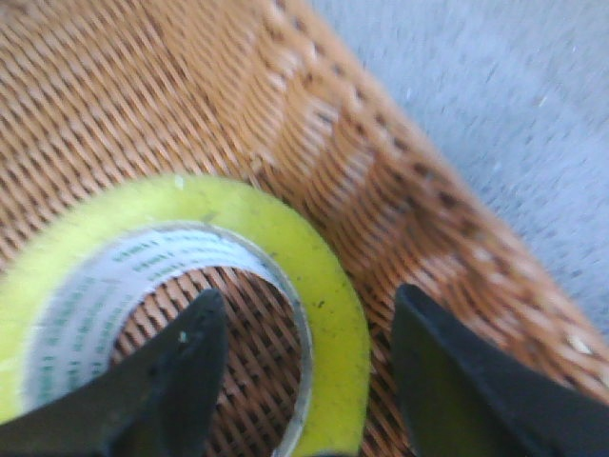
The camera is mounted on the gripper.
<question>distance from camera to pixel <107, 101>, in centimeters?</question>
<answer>21.4 centimeters</answer>
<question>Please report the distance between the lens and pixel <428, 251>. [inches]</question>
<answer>5.7 inches</answer>
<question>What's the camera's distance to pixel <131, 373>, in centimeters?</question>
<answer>7.3 centimeters</answer>
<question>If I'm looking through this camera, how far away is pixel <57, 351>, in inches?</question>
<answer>5.6 inches</answer>
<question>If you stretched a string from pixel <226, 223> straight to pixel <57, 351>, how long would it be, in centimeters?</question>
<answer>6.3 centimeters</answer>
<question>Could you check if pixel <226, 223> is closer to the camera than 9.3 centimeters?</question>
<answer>nope</answer>
